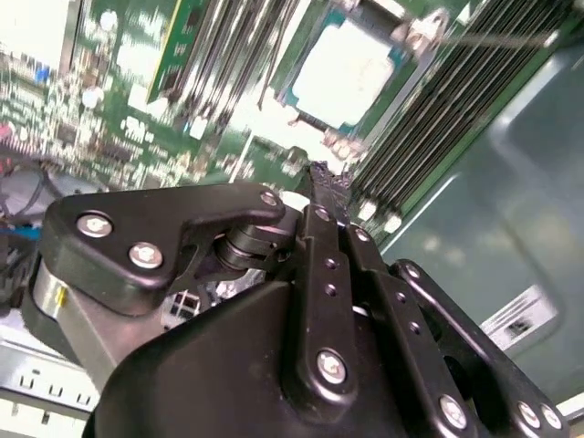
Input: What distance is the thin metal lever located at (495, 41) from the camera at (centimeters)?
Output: That's 18.6 cm.
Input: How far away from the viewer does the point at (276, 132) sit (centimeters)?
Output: Approximately 22.0 cm.
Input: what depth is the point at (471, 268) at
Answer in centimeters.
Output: I'd estimate 18.2 cm.
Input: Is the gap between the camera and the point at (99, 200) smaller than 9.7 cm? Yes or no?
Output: Yes
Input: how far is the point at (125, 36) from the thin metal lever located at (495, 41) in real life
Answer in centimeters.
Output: Estimated: 19.5 cm.
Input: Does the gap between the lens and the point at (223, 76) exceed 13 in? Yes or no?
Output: No
